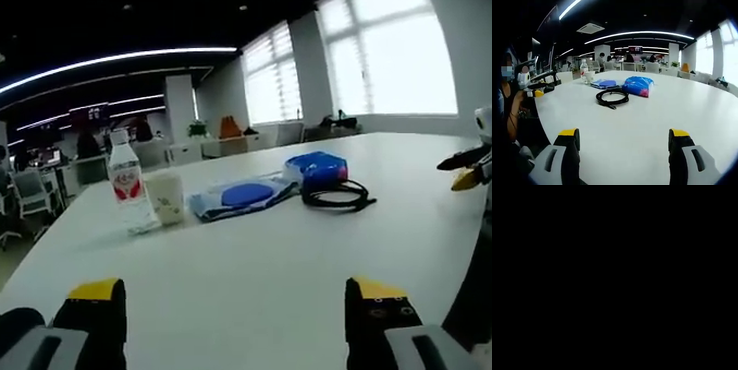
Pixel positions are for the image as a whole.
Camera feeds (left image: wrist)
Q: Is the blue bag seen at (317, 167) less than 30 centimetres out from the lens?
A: nope
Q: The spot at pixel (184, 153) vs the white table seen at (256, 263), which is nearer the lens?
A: The white table seen at (256, 263), I think.
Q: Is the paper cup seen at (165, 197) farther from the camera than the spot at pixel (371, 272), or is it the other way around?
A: The paper cup seen at (165, 197), by depth.
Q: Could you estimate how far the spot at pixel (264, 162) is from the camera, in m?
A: Looks like 0.905 metres.
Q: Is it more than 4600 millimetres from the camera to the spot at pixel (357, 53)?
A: nope
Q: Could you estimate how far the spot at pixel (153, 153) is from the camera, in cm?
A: Around 273.2 centimetres.
